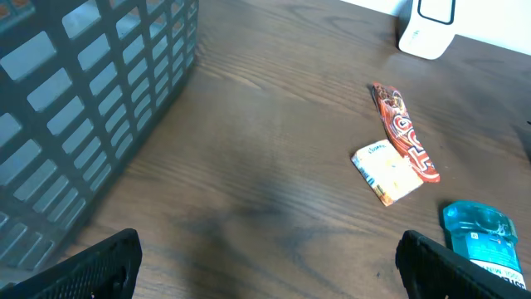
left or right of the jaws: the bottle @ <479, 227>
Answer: right
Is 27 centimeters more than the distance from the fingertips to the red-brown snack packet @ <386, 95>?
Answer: no
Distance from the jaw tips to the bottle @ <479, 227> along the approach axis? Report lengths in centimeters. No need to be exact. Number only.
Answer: 17
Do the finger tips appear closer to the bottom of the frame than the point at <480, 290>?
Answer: no
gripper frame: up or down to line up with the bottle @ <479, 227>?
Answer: down
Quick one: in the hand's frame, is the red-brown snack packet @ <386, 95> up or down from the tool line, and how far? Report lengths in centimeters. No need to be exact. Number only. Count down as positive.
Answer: 3
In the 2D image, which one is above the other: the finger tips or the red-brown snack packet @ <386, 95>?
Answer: the red-brown snack packet @ <386, 95>
